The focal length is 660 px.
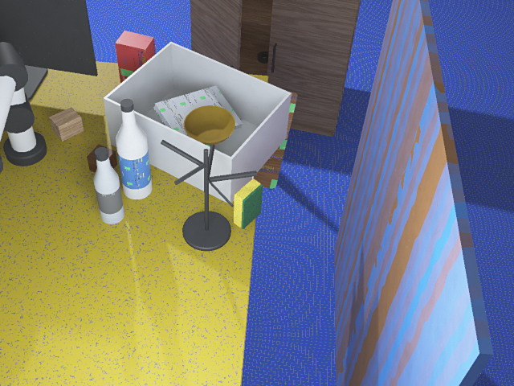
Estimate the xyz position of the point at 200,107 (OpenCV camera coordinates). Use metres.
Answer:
(-0.153, -0.231, 1.780)

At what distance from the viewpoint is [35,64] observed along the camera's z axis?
1944 mm

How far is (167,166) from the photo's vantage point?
1780mm

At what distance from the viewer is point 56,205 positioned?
1.707 metres

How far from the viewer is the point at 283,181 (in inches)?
118.28

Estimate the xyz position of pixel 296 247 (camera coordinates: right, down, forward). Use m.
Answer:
(0.166, 0.227, 2.763)

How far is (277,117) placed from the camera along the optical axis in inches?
69.79

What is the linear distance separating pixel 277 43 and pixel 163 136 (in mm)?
1327

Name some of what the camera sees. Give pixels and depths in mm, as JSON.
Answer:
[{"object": "bottle", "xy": [133, 154], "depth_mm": 1608}, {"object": "block", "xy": [67, 124], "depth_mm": 1829}]

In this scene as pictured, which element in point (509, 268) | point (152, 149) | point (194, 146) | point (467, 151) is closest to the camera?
point (194, 146)

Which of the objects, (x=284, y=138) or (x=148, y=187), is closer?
(x=148, y=187)

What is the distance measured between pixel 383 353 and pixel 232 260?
0.427 meters

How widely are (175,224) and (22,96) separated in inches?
19.73

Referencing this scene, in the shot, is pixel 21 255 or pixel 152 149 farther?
pixel 152 149

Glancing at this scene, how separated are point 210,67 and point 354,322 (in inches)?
35.55

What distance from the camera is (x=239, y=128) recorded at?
192.7 centimetres

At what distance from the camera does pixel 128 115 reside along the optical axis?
154.2 cm

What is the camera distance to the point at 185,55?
1.904m
